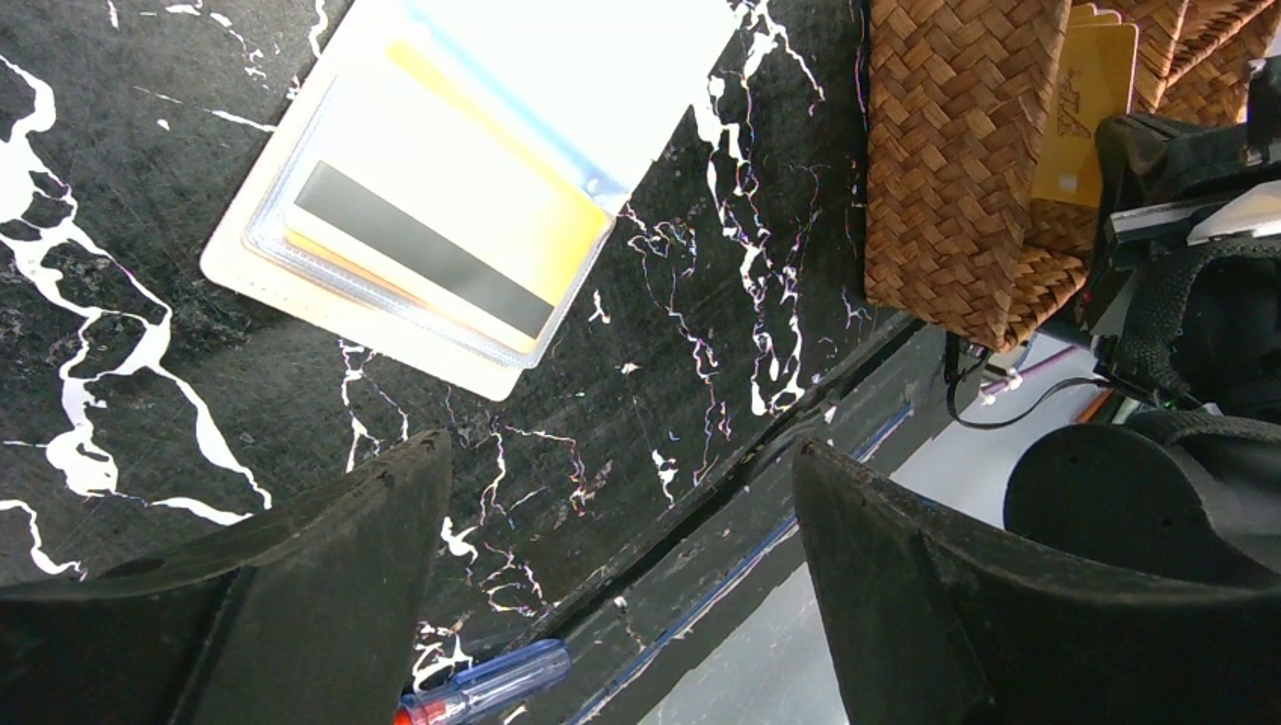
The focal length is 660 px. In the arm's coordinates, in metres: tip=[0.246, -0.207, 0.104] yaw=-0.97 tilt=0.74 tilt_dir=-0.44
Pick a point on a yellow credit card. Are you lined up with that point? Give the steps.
Yellow credit card: at (1100, 46)
Spot straight below the gripper: (469, 328)
Offset right in the picture ≈ 0.270 m
Offset up in the picture ≈ 0.071 m
Picture right, in the arm's axes = (cos(yaw), sin(yaw)) = (cos(-0.97), sin(-0.97)) = (0.565, -0.825)
Picture up, in the arm's axes = (-sin(yaw), cos(yaw)) = (0.825, 0.565)
Move = offset right × picture right + offset up × picture up = 0.270 × (0.565, -0.825) + 0.071 × (0.825, 0.565) = (0.211, -0.183) m
Target = tip + move = (0.246, -0.207) + (0.211, -0.183) = (0.457, -0.390) m
Distance to move = √(0.211² + (-0.183)²) = 0.279 m
Lined up (within 0.02 m)? 0.279 ≥ 0.02, so no
